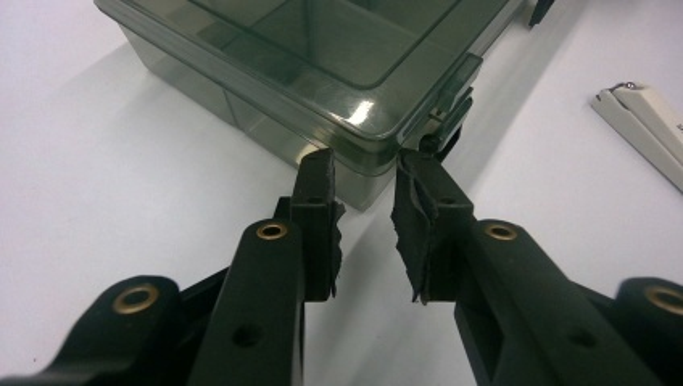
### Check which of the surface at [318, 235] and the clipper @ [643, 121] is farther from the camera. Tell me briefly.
Looks like the clipper @ [643, 121].

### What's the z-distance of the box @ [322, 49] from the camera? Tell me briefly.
Somewhere near 11.2cm.

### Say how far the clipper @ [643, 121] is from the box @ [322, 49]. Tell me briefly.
13.5cm

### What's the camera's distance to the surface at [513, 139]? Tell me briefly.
It's roughly 15.1cm from the lens.

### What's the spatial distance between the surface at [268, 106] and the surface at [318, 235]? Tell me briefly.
Estimated: 5.1cm.

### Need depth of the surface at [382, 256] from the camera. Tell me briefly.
Roughly 12.4cm.

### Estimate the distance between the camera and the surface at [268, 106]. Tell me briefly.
10.8cm, roughly.

